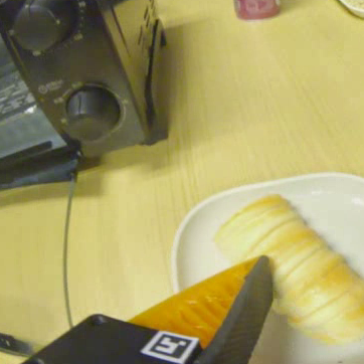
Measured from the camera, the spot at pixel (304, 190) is 19.9cm away.
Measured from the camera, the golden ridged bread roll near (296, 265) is 15.6cm away.
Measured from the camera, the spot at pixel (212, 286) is 13.3cm away.
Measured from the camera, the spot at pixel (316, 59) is 28.7cm away.
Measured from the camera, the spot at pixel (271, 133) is 25.2cm away.
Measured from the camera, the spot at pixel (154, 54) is 30.4cm away.
